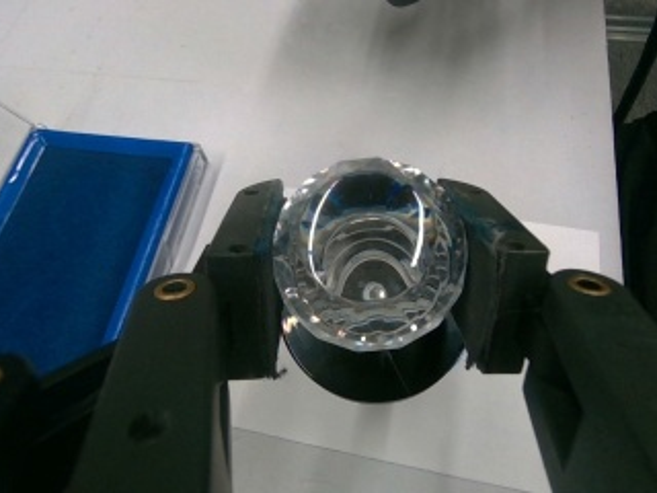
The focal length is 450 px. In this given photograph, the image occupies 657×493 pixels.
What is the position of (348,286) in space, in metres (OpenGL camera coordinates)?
(0.004, -0.009, -0.100)

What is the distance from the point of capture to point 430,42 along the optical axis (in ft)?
0.773

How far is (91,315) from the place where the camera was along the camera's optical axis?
0.573 ft

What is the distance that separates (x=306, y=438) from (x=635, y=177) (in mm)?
238

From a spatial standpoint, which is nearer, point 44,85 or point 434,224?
point 434,224

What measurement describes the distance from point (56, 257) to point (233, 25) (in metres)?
0.160

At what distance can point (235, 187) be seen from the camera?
209 millimetres

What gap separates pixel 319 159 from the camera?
0.211 metres

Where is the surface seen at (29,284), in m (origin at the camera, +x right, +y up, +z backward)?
(-0.123, -0.016, -0.183)

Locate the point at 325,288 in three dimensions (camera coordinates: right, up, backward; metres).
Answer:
(-0.001, -0.009, -0.094)

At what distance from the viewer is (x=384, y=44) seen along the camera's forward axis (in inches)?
9.38

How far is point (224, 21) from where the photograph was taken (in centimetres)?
25.8

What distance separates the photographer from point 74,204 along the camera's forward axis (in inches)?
7.75

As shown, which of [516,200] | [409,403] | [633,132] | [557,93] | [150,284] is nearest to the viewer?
[150,284]

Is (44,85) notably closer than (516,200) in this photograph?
No

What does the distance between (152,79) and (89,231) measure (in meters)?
0.101

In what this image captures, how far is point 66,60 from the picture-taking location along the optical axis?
0.845ft

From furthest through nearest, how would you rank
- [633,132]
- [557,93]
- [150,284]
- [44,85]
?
[633,132] > [44,85] > [557,93] > [150,284]

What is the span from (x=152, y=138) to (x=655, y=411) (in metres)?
0.229

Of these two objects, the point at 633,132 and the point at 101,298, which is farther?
the point at 633,132

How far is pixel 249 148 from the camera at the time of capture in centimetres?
21.8

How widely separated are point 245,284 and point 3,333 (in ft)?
0.487

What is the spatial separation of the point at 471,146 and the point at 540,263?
13.8 cm
